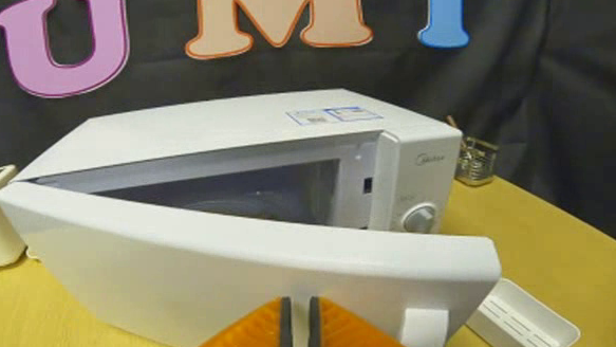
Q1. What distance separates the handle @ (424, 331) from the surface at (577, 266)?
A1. About 41.0 centimeters apart.

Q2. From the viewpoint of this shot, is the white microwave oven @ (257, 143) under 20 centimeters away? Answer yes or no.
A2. No.

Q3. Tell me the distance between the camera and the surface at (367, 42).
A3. The camera is 58.5 centimeters from the surface at (367, 42).

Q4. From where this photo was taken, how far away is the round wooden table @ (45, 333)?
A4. The depth is 28.5 centimeters.

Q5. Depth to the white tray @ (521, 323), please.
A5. I'd estimate 26.0 centimeters.

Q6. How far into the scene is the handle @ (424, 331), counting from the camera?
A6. The handle @ (424, 331) sits about 13.2 centimeters away.

